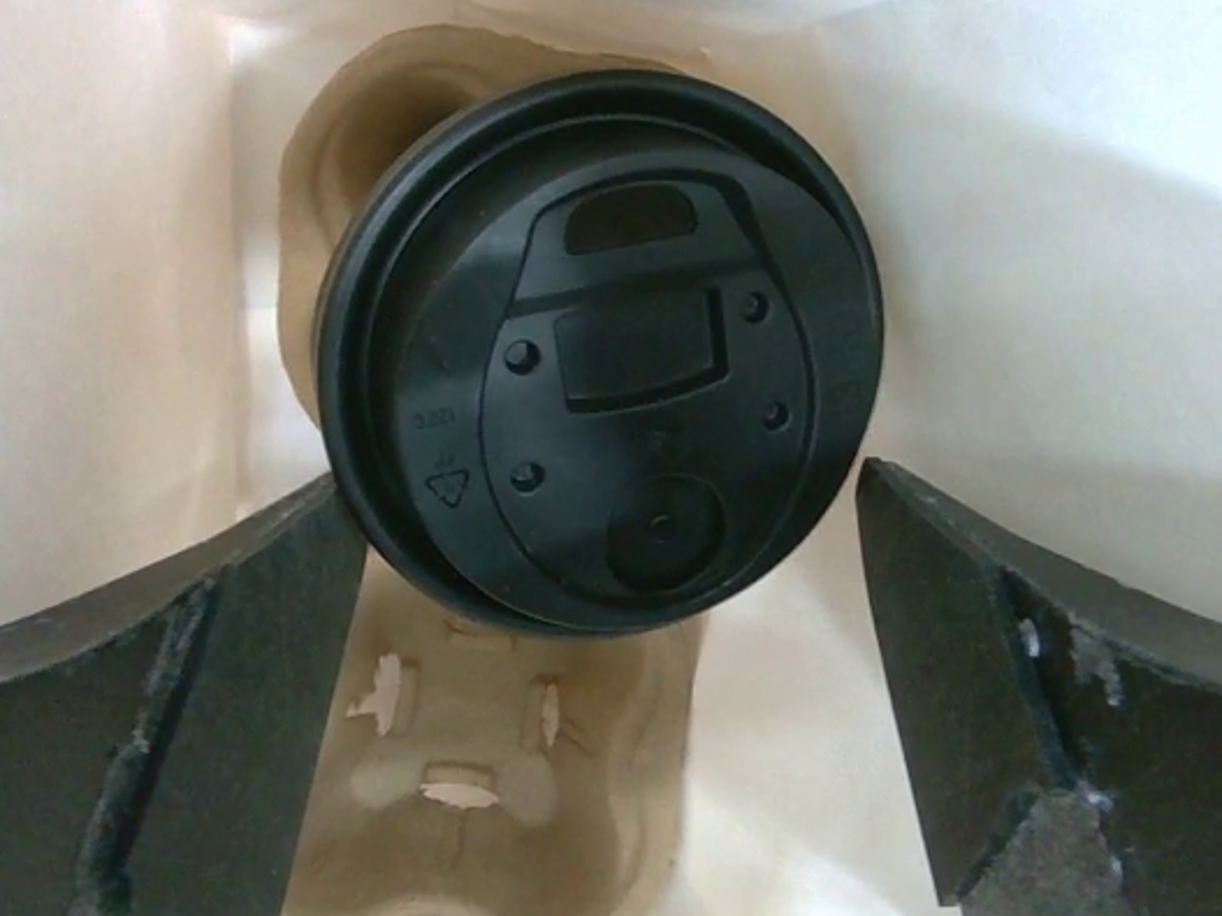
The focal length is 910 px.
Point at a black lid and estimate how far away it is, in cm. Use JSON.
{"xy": [599, 323], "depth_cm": 11.7}
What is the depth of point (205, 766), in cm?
9.0
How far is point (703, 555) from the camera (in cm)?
12.7
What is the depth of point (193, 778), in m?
0.09
